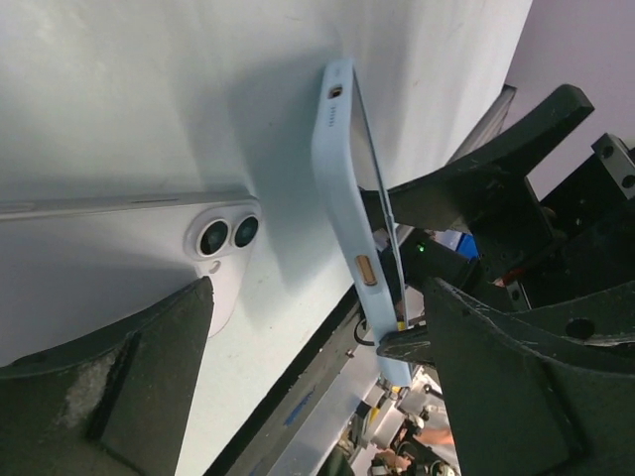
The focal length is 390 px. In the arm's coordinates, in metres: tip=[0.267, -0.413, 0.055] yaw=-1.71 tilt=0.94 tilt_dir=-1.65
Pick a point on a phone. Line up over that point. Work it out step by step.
Phone: at (342, 149)
Spot straight below the gripper: (249, 247)
Offset right in the image: about 0.018 m
Offset up in the image: about 0.052 m
Image right, in the arm's axes = (cos(yaw), sin(yaw)) = (cos(-1.71), sin(-1.71)) = (-0.139, -0.990)
Image up, in the arm's axes = (-sin(yaw), cos(yaw)) = (0.990, -0.139)
Move = offset right * image right + offset up * image up = 0.018 * (-0.139, -0.990) + 0.052 * (0.990, -0.139) = (0.049, -0.025) m
New position = tip + move = (0.267, -0.413) + (0.049, -0.025) = (0.316, -0.438) m
Distance to move = sqrt(0.049^2 + (-0.025)^2) = 0.055 m
Lined up before the move (within 0.02 m)? 0.055 >= 0.02, so no
